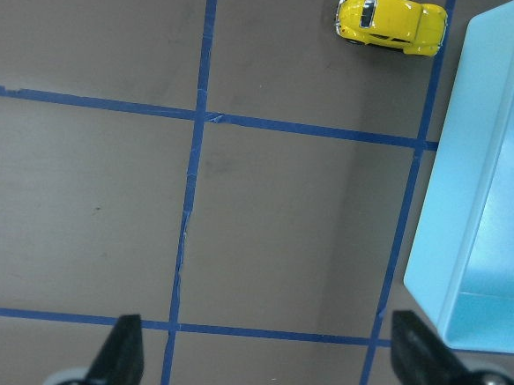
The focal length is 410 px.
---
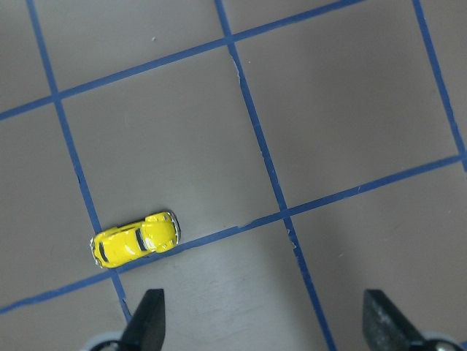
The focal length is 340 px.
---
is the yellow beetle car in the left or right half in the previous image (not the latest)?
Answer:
right
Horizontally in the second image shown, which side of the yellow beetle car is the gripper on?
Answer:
right
